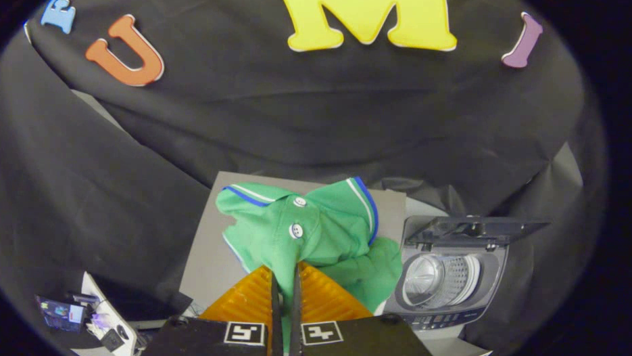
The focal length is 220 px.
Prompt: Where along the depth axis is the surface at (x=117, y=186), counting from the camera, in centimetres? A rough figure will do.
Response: About 64 cm

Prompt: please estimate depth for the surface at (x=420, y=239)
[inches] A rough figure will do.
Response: About 20 in

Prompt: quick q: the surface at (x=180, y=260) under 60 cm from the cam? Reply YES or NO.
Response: NO

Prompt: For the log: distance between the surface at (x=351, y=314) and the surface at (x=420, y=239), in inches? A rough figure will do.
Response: About 20 in

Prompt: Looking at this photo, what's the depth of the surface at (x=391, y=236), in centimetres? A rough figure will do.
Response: About 33 cm

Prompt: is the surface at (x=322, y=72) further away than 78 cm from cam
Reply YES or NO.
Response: NO

